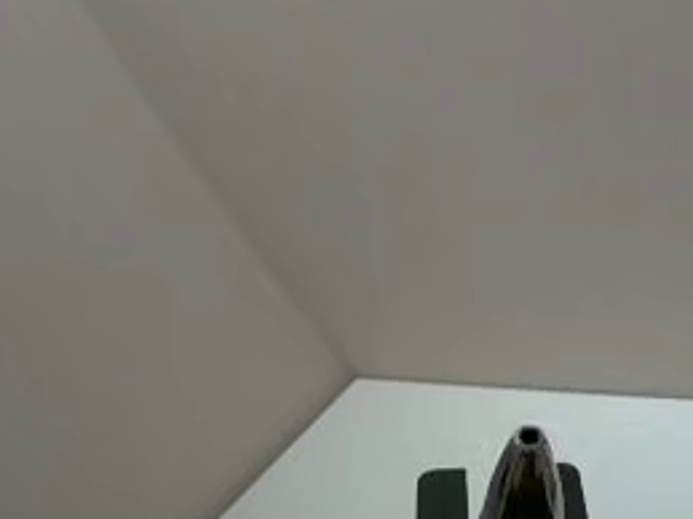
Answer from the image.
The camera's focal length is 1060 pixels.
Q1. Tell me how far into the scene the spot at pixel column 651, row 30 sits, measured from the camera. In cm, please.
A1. 52.7 centimetres from the camera.

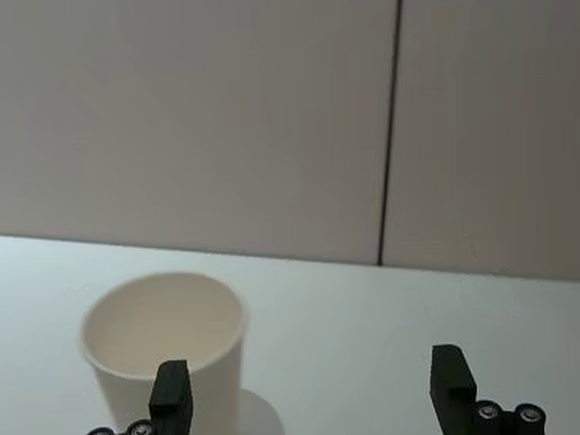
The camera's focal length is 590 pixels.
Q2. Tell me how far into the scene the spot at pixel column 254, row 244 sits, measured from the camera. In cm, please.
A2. 60.3 centimetres from the camera.

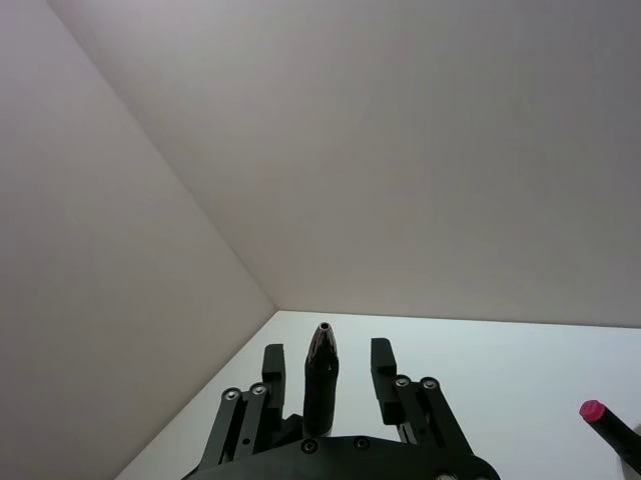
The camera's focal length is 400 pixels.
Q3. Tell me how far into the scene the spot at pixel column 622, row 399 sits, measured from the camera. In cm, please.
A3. 41.2 centimetres from the camera.

